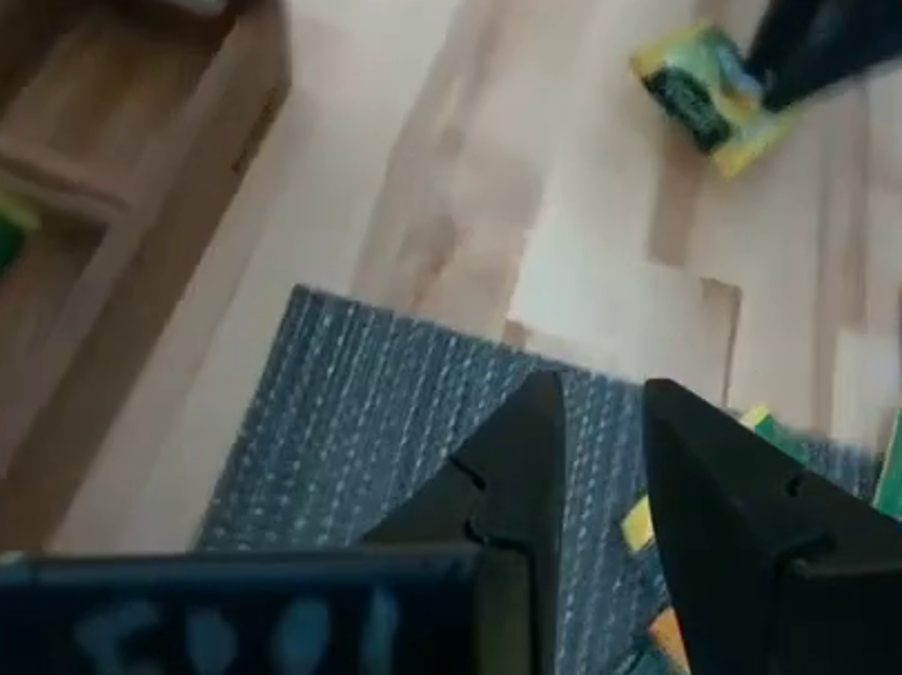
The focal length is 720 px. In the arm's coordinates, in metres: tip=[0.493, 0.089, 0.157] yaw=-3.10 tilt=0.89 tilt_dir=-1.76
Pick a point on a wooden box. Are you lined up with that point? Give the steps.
Wooden box: pixel (41, 165)
Spot straight below the gripper: (463, 546)
Error right in the picture ≈ -0.135 m
Error up in the picture ≈ 0.092 m
Picture right, in the arm's axes = (cos(yaw), sin(yaw)) = (cos(-3.10), sin(-3.10)) = (-0.999, -0.042)
Picture up, in the arm's axes = (-sin(yaw), cos(yaw)) = (0.042, -0.999)
Move = error right * picture right + error up * picture up = -0.135 * (-0.999, -0.042) + 0.092 * (0.042, -0.999) = (0.139, -0.086) m
Goal = tip + move = (0.493, 0.089) + (0.139, -0.086) = (0.632, 0.003) m
Length of the move = sqrt(0.139^2 + (-0.086)^2) = 0.163 m
Lined up (within 0.02 m)? 0.163 >= 0.02, so no
